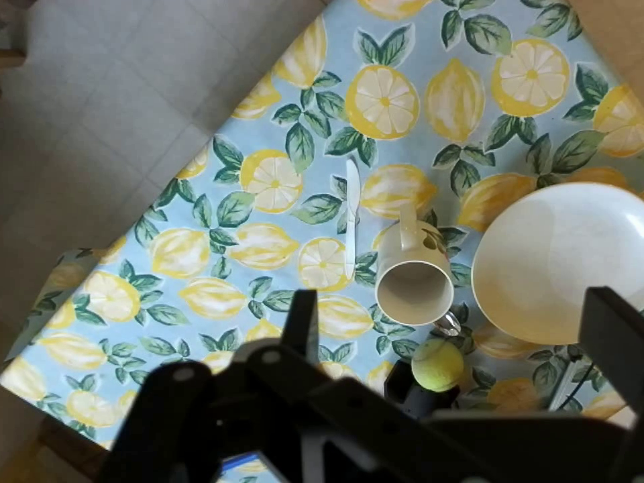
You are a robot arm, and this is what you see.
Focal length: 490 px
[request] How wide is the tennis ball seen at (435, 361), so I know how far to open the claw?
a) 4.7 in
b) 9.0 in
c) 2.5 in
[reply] c) 2.5 in
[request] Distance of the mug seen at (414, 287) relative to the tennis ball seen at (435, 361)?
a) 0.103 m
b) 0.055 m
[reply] a) 0.103 m
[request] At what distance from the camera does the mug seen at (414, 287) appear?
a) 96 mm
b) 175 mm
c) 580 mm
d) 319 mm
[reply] c) 580 mm
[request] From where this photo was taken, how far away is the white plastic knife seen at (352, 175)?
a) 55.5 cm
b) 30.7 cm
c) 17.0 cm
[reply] a) 55.5 cm
